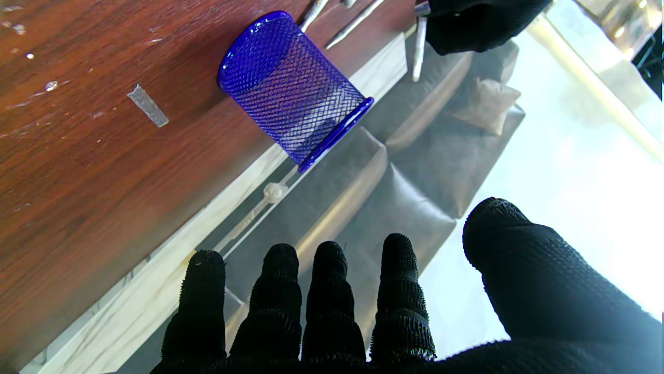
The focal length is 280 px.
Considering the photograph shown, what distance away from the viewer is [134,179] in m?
0.235

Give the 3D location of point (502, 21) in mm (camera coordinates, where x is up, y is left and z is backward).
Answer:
(147, -154, -248)

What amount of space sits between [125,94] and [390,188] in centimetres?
50.4

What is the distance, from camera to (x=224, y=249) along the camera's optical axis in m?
0.538

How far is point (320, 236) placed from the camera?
0.565 meters

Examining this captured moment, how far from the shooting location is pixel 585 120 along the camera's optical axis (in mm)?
662

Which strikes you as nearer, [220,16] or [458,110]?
[220,16]

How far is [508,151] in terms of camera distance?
2.074 feet

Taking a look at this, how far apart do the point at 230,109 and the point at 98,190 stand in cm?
12.6

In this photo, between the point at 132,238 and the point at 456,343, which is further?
the point at 456,343

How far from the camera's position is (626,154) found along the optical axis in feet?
2.156

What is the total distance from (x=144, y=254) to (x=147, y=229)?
0.105 m

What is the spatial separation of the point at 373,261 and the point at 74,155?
49.9cm

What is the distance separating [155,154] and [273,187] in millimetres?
336

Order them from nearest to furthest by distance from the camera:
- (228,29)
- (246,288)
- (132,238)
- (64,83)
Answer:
1. (64,83)
2. (228,29)
3. (132,238)
4. (246,288)

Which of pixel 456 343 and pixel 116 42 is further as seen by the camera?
pixel 456 343

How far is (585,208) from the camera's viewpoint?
24.68 inches

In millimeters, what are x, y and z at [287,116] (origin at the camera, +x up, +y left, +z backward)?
(57, 32, -221)

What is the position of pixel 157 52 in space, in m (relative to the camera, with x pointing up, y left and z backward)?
(0.074, 0.092, -0.153)

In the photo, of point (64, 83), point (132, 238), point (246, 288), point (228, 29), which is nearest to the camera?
point (64, 83)

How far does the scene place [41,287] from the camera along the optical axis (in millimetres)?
250

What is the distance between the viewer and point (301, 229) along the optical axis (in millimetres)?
563

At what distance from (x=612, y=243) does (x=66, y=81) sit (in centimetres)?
91.3
